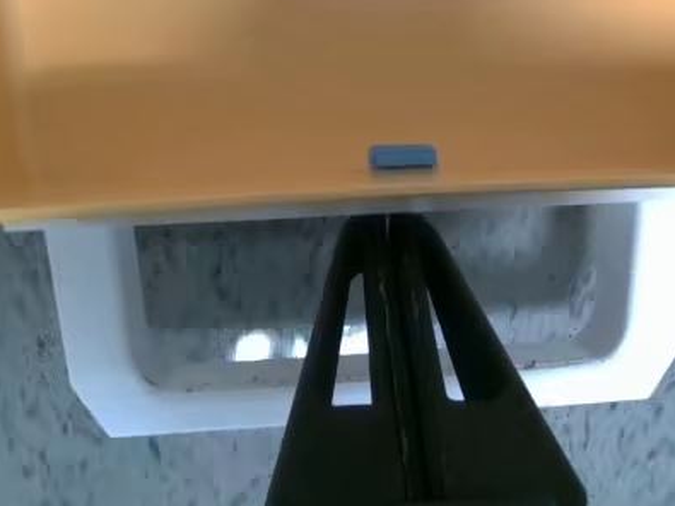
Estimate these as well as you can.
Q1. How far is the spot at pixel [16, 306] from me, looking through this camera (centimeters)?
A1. 16.1 cm

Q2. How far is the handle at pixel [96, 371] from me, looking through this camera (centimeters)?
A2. 13.5 cm

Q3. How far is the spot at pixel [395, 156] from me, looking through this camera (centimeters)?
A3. 11.9 cm

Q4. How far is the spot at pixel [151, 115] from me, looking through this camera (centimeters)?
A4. 13.3 cm

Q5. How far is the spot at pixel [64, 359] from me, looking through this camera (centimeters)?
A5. 16.6 cm

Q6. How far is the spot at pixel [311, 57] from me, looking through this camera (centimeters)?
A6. 13.2 cm

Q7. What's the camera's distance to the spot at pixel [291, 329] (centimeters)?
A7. 16.9 cm

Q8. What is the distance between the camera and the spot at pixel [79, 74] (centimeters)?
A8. 13.2 cm

